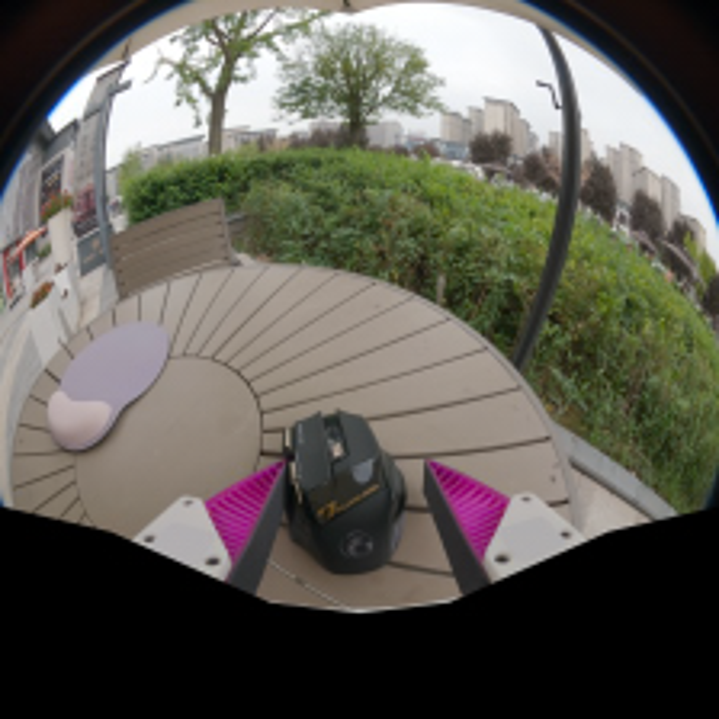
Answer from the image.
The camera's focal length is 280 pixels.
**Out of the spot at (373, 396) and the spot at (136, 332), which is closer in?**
The spot at (373, 396)

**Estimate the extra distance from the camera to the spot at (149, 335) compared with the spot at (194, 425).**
96 mm

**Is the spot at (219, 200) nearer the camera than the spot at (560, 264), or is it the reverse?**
The spot at (560, 264)

